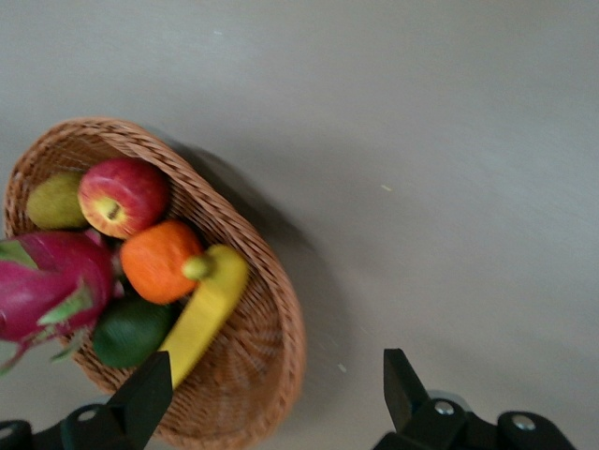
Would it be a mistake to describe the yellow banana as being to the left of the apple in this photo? yes
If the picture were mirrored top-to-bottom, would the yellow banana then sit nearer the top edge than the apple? yes
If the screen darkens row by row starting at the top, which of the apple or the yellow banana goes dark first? the apple
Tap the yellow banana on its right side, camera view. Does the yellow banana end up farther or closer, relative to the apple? closer
